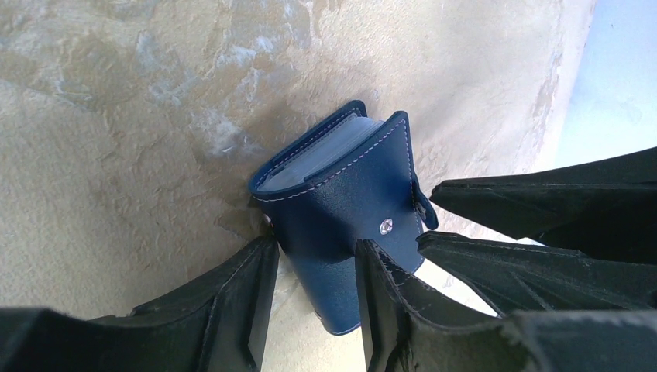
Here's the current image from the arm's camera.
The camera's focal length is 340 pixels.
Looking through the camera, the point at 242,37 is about 0.12 meters away.
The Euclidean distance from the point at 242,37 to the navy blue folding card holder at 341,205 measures 0.07 meters.
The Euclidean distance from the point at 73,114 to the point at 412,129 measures 0.17 meters.
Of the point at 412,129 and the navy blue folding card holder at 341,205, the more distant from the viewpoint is the point at 412,129.
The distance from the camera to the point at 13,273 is 0.09 meters.
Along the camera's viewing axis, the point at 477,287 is 0.15 meters out.
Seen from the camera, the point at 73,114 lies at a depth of 0.09 meters.
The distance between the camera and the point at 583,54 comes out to 0.49 meters.
